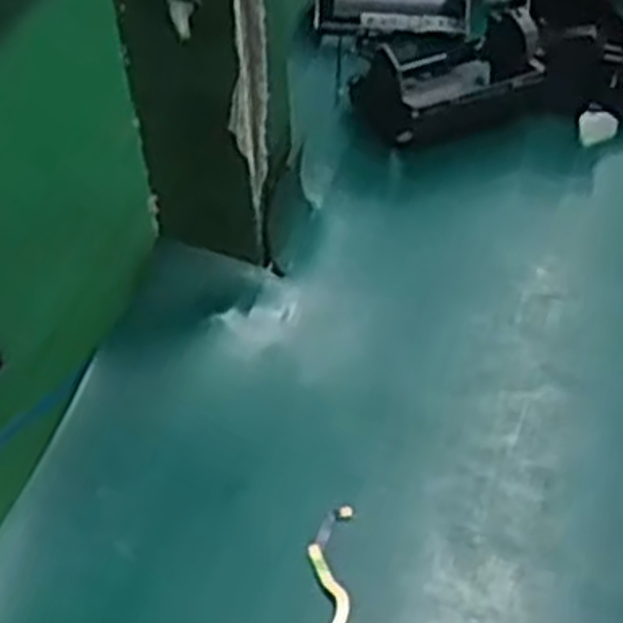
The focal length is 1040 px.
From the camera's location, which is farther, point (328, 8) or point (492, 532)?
point (328, 8)

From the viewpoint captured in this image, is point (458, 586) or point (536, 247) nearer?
point (458, 586)

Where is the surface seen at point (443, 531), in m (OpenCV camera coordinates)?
(0.040, 0.066, 0.310)

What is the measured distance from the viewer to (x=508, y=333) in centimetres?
36.7

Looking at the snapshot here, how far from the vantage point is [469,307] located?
378mm

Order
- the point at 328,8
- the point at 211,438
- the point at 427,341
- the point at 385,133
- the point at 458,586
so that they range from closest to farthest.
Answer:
the point at 458,586
the point at 211,438
the point at 427,341
the point at 385,133
the point at 328,8

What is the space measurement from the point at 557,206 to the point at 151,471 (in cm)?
19.8

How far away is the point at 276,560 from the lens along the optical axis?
30.4 cm

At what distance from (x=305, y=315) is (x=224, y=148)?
0.068 metres

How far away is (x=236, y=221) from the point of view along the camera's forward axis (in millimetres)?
360

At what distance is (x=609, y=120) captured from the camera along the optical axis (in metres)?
0.452

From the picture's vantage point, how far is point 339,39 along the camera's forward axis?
0.491 metres

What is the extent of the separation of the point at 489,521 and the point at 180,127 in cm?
15.8

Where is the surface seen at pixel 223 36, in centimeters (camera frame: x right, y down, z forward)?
(-2.6, -8.1, 30.9)

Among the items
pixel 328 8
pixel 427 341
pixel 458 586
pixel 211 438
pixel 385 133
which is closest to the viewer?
pixel 458 586

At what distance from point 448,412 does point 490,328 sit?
41mm

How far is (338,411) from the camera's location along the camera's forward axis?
1.125ft

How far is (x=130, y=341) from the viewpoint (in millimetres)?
359

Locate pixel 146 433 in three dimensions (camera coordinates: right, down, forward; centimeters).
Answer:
(-5.3, 3.9, 33.4)

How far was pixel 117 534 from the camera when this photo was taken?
1.019 ft

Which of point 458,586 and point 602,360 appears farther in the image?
point 602,360

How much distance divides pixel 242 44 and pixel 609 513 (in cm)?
18.1

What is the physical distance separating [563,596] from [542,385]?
0.078 m
